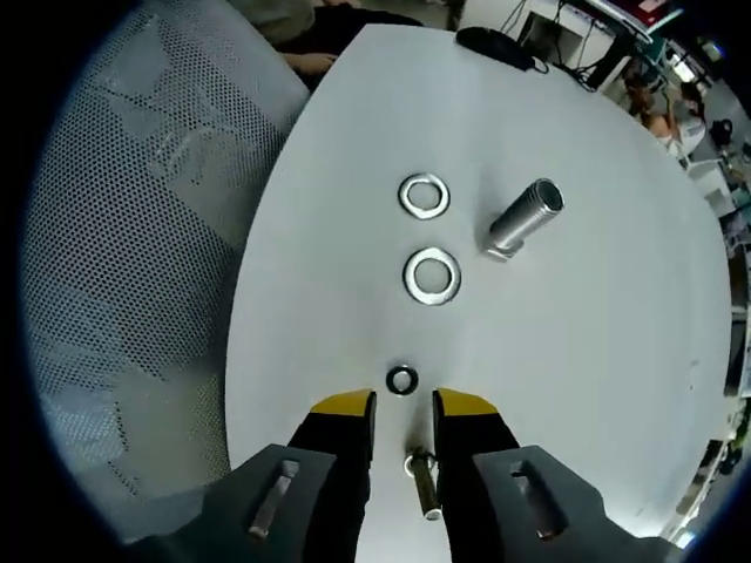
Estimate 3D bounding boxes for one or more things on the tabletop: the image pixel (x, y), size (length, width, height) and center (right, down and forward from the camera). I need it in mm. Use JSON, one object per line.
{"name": "silver metal bolt", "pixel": [542, 201], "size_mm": [24, 20, 68], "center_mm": [77, -30, 120]}

